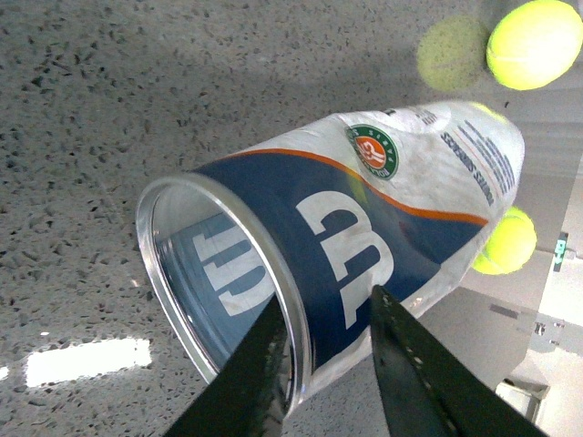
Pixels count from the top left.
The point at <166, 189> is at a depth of 0.110 m.
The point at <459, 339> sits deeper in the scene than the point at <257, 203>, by 0.361 m.
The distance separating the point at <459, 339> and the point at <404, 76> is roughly 0.350 m.
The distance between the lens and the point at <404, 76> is 0.234 m.
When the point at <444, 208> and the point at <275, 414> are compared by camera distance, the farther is the point at <444, 208>.
